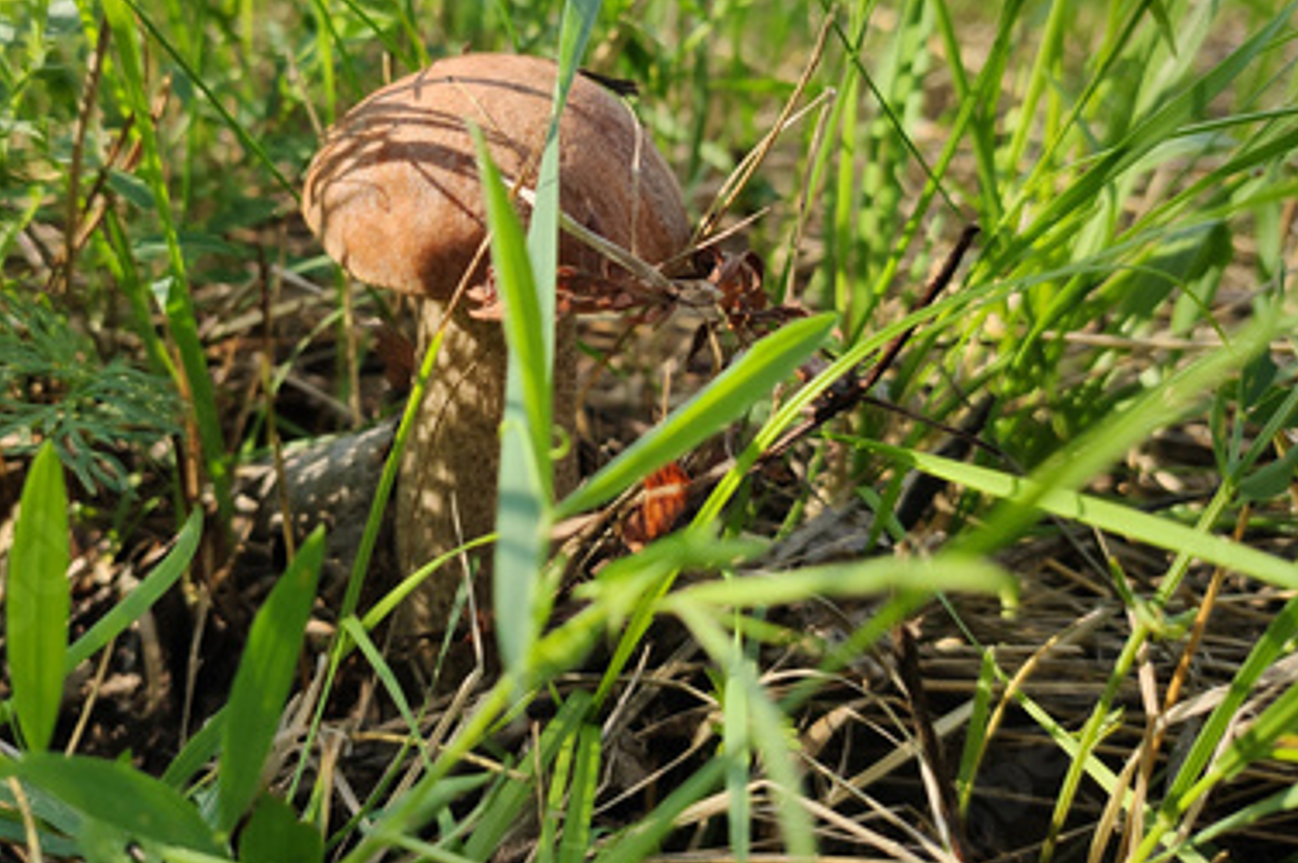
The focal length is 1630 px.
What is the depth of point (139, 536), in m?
0.411
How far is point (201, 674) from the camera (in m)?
0.396
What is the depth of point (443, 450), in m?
0.388
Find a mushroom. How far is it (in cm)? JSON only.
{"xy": [440, 257], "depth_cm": 33.3}
